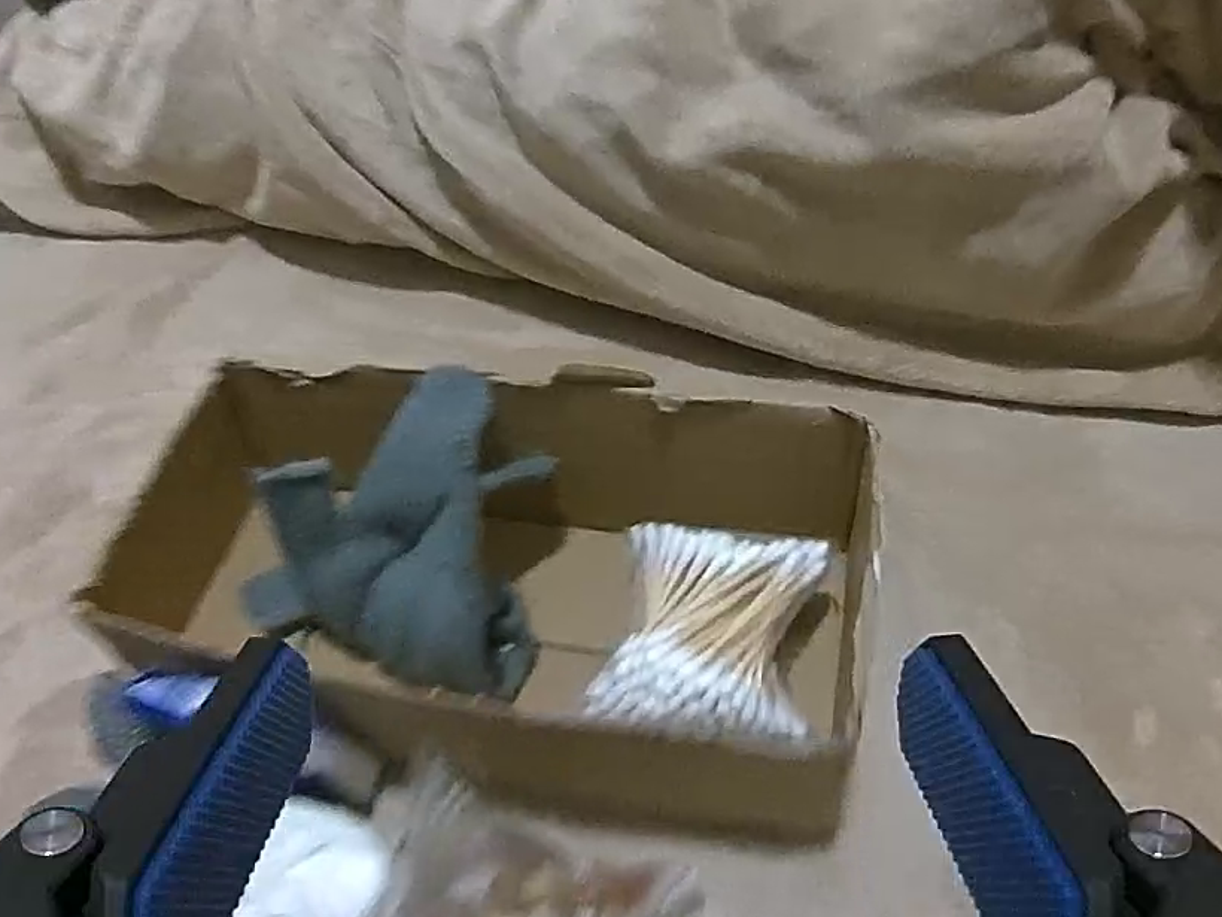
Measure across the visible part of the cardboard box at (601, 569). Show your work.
Actual size ≈ 14.4 cm
Endpoints: (559, 809), (635, 376)
Size in the image = √((635 − 559)² + (809 − 376)²) = 440 px
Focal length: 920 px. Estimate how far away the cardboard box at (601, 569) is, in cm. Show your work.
Depth = focal length × actual size / size in the image = 920 × 14.4 / 440 = 30.1 cm
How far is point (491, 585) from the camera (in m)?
0.303
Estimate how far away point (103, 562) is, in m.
0.280
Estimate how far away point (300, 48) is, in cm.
46.1
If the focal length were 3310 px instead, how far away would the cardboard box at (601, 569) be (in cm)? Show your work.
Depth = focal length × actual size / size in the image = 3310 × 14.4 / 440 = 108.3 cm
